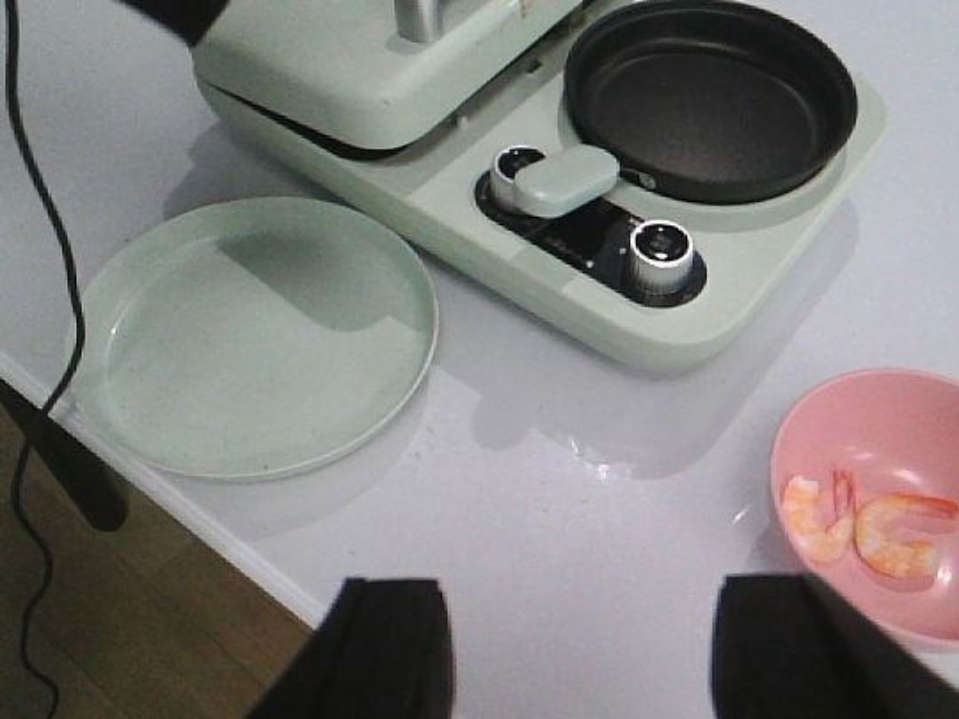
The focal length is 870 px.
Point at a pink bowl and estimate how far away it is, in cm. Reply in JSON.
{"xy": [917, 434], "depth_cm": 42.3}
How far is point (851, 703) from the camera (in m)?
0.088
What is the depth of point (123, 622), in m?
1.162
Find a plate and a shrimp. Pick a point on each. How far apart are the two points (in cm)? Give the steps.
Plate: pixel (261, 329), depth ≈ 47.0 cm
Shrimp: pixel (823, 542), depth ≈ 40.7 cm
Difference in the image plane ≈ 30.1 cm
Depth difference = 47.0 - 40.7 = 6.3 cm
Distance = √(difference in the image plane² + depth difference²) = √(30.1² + 6.3²) = 30.8 cm
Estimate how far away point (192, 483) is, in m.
0.423
